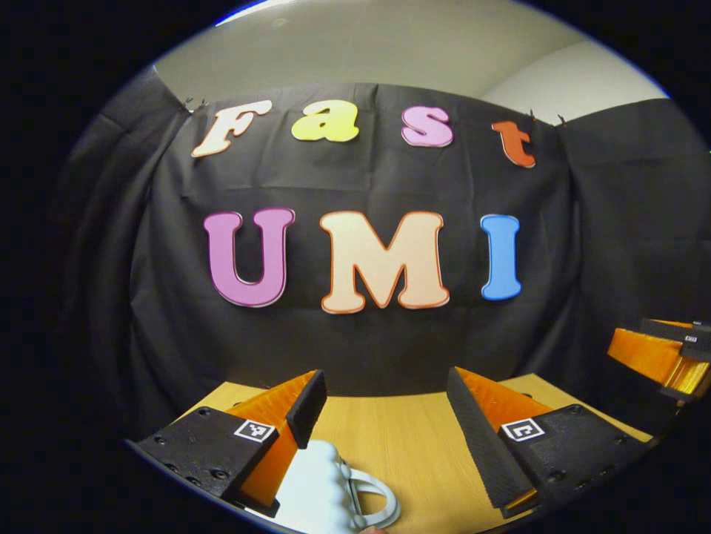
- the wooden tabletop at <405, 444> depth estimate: 40 centimetres
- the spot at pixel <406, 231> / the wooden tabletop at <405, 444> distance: 65 centimetres
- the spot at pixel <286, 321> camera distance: 68 centimetres
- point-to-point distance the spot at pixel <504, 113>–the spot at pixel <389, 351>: 119 centimetres
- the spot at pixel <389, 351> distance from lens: 67 centimetres
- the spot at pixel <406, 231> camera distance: 66 centimetres
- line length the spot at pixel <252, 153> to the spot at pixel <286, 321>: 64 centimetres
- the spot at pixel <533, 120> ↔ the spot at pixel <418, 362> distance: 136 centimetres
